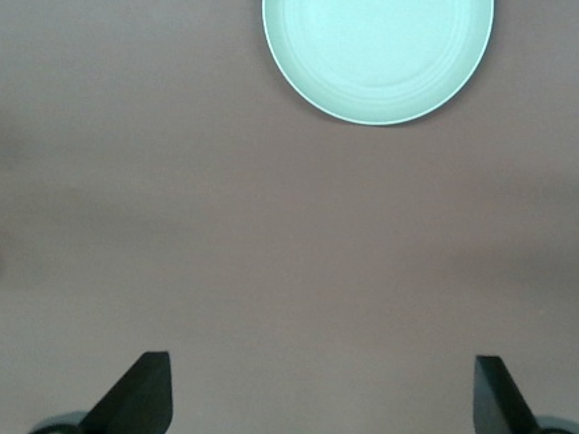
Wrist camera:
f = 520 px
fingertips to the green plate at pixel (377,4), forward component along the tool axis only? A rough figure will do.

15 inches

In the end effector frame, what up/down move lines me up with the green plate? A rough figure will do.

up 8 inches

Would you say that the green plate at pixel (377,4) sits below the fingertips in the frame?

no

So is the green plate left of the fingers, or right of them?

right

